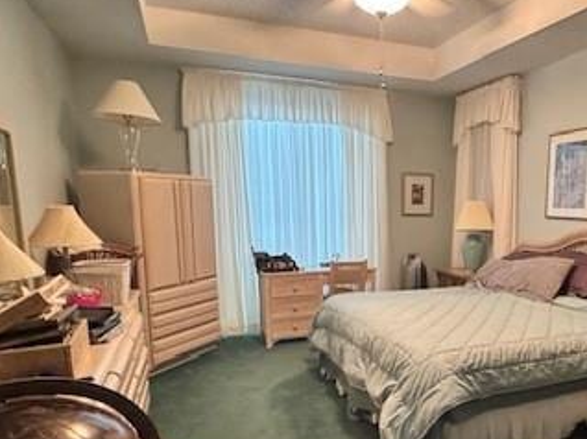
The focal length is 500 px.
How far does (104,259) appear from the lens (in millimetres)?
3675

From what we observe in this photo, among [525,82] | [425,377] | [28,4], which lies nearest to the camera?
[425,377]

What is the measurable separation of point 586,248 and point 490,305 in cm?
105

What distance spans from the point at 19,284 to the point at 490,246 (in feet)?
12.4

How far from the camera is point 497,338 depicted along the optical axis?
2.30 m

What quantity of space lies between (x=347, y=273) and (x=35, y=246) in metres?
2.39

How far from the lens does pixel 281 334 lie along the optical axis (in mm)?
4554

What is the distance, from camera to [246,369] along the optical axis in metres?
3.93

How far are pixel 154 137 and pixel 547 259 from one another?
348 centimetres

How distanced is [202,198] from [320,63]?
4.92 feet

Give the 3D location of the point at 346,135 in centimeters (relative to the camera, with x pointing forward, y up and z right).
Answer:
(512, 82, 58)

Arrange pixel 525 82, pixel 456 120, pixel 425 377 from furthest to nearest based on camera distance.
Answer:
pixel 456 120
pixel 525 82
pixel 425 377

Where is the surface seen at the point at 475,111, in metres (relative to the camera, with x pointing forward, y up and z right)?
(4.80, 1.07, 1.82)

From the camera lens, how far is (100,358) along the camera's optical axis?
7.29ft

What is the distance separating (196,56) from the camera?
442 centimetres

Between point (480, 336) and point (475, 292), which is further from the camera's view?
point (475, 292)

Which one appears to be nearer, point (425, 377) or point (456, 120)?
point (425, 377)

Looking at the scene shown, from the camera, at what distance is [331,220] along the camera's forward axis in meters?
5.13

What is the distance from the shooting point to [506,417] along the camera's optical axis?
2.18 m

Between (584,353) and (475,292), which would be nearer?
(584,353)

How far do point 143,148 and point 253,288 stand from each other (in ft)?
5.06

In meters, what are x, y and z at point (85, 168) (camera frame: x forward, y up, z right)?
(4.57, 0.36, -1.57)

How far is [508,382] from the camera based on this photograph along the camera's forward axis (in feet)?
6.94
